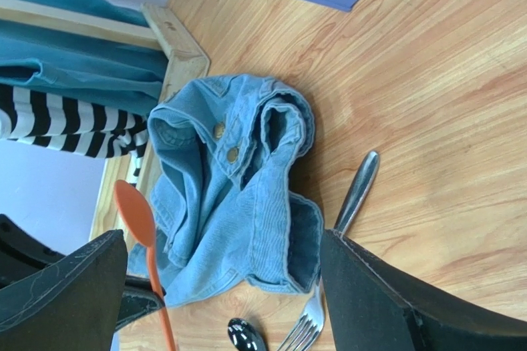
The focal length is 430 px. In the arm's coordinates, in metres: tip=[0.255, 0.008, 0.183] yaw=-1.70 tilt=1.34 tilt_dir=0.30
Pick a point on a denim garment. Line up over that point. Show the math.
Denim garment: at (233, 127)
Spot straight below the gripper: (506, 246)
Error right in the image ≈ -0.229 m
Error up in the image ≈ 0.133 m
Image right, in the arm's axes = (cos(yaw), sin(yaw)) = (cos(-1.70), sin(-1.70)) = (-0.129, -0.992)
Image up, in the arm's axes = (-sin(yaw), cos(yaw)) = (0.992, -0.129)
Move = error right × image right + error up × image up = -0.229 × (-0.129, -0.992) + 0.133 × (0.992, -0.129) = (0.161, 0.210) m
New position = tip + move = (0.255, 0.008) + (0.161, 0.210) = (0.416, 0.218) m
Length of the move = √(0.161² + 0.210²) = 0.265 m
Lined up before moving (within 0.02 m)? 0.265 ≥ 0.02, so no
